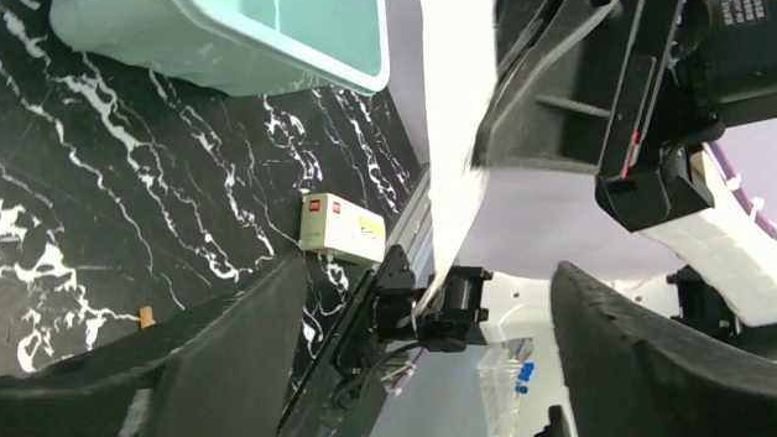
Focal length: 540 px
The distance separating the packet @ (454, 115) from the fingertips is 4 cm.
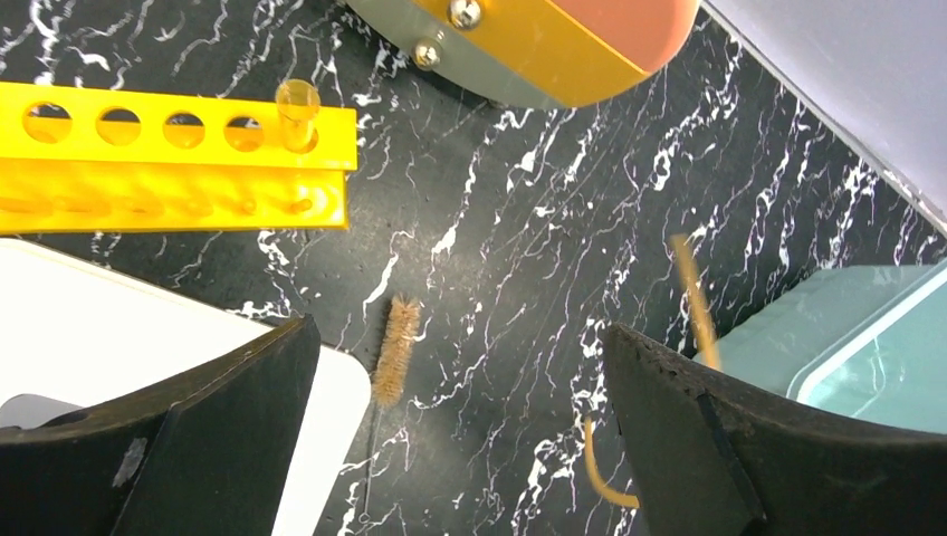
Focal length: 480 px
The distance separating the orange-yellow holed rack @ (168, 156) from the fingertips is 22 cm.
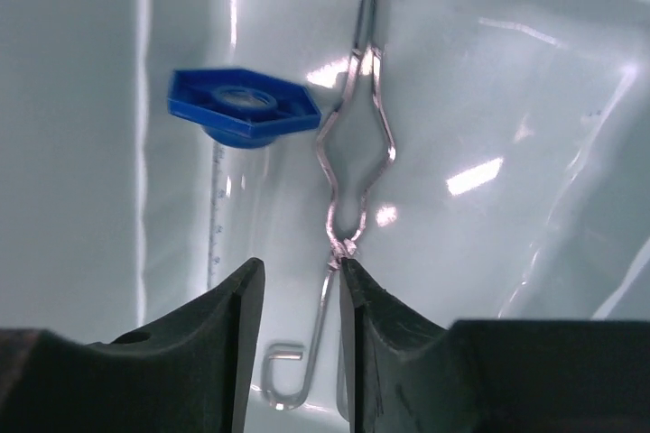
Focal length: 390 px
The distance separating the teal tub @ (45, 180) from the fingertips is 9 cm.
